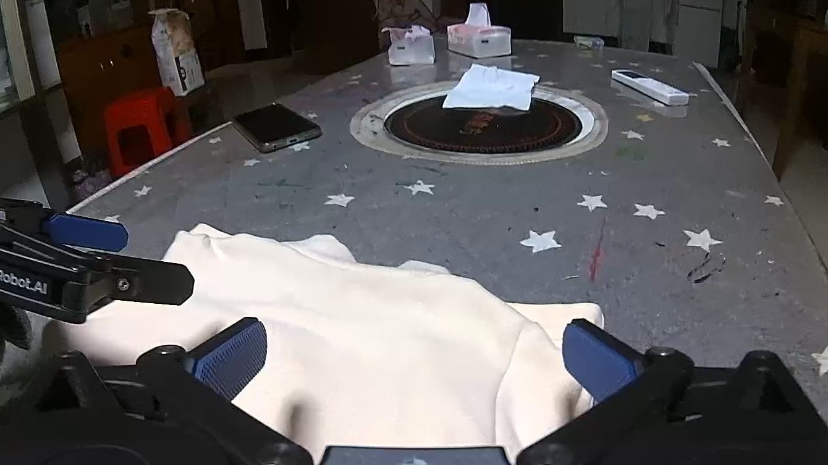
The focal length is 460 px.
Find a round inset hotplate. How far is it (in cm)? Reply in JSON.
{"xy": [563, 124], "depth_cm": 51.7}
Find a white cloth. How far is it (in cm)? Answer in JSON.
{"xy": [408, 356], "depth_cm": 19.6}
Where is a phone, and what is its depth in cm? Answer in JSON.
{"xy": [271, 127], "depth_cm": 54.0}
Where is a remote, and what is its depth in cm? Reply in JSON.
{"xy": [652, 88], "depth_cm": 59.4}
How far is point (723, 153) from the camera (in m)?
0.420
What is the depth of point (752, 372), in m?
0.068
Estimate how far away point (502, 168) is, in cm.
41.5
